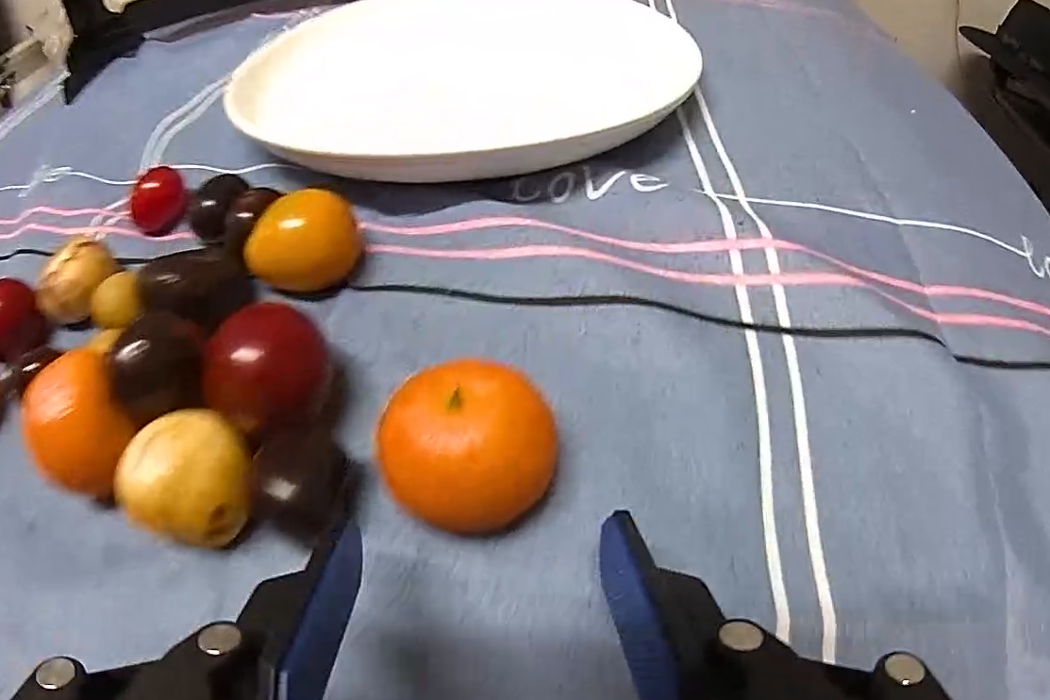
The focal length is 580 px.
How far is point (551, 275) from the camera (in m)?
0.193
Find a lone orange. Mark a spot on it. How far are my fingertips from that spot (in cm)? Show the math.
Where the fingertips would meet: pixel (486, 539), depth ≈ 12.9 cm
Lone orange: pixel (465, 443), depth ≈ 12.8 cm
Forward = object depth - fingertip depth = 12.8 - 12.9 = -0.1 cm
Right of the fingertips ≈ -0.5 cm
Down from the fingertips ≈ -2.2 cm
Distance = √(forward² + right² + down²) = √((-0.1)² + (-0.5)² + (-2.2)²) = 2.3 cm
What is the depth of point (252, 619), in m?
0.080
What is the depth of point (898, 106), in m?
0.263
